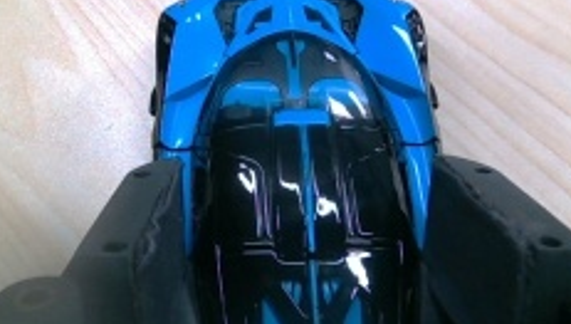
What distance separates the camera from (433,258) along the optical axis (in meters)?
0.09

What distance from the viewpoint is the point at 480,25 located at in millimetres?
168

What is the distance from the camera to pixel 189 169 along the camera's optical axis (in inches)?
3.93

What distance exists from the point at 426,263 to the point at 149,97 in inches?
3.59

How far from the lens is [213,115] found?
10.3 cm

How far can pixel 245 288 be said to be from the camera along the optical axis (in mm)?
84

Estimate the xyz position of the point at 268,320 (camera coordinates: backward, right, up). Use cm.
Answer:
(-8.3, -0.3, -2.4)

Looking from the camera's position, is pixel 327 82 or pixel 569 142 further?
pixel 569 142

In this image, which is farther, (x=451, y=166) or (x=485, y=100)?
(x=485, y=100)

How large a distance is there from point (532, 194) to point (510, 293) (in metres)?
0.08

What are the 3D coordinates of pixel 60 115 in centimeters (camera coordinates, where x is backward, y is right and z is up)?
(-14.6, -6.2, 1.3)

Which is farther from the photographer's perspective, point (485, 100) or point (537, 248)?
point (485, 100)

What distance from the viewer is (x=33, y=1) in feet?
0.54

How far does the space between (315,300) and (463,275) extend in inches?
0.89

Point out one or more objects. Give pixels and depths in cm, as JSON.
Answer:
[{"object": "blue toy car", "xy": [297, 119], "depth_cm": 9.3}]

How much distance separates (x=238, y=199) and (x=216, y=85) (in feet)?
0.10

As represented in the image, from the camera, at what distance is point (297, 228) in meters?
0.09

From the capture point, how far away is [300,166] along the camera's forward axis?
9.0cm
